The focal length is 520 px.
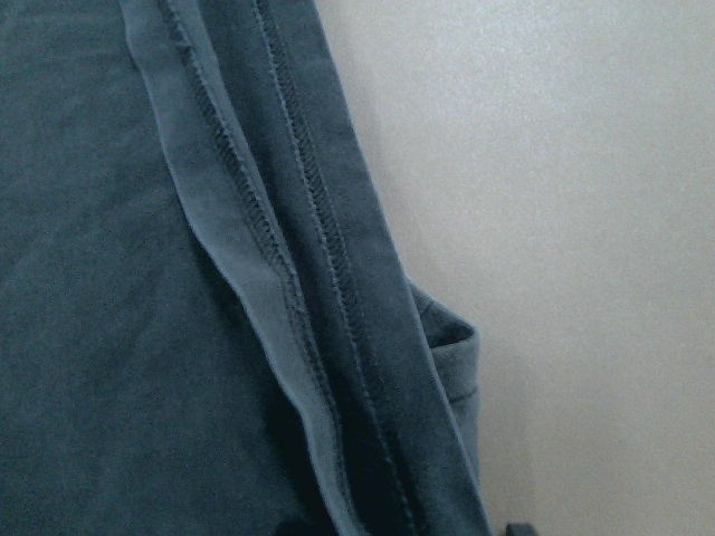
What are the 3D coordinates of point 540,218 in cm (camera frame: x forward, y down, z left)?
(16.6, -1.5, -5.8)

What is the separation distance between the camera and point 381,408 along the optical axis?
0.459 feet

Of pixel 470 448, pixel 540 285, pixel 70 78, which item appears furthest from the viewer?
pixel 70 78

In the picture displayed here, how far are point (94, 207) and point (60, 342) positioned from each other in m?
0.045

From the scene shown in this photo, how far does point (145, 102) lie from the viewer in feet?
0.587

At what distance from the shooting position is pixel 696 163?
16.7 cm

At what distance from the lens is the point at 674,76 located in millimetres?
174

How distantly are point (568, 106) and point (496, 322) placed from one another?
78 millimetres

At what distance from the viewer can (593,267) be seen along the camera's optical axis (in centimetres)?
16.2

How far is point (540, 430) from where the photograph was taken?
0.152 meters

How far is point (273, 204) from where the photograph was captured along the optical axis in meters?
0.162

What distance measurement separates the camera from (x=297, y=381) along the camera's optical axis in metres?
0.141

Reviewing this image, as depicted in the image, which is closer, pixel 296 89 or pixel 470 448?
pixel 470 448

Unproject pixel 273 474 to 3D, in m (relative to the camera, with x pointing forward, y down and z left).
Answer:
(0.145, 0.058, 0.024)

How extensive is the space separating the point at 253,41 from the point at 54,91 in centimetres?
7.4

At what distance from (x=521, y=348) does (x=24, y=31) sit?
21.1cm

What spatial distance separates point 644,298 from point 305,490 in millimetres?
116

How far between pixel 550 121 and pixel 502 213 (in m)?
0.037

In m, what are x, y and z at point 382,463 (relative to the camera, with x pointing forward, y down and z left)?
(0.138, 0.053, -0.006)

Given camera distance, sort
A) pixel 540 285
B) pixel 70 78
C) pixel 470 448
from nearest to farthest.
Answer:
pixel 470 448 < pixel 540 285 < pixel 70 78

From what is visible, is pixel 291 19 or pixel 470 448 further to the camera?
pixel 291 19

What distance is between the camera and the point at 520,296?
0.529ft

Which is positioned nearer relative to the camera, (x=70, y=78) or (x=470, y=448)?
(x=470, y=448)
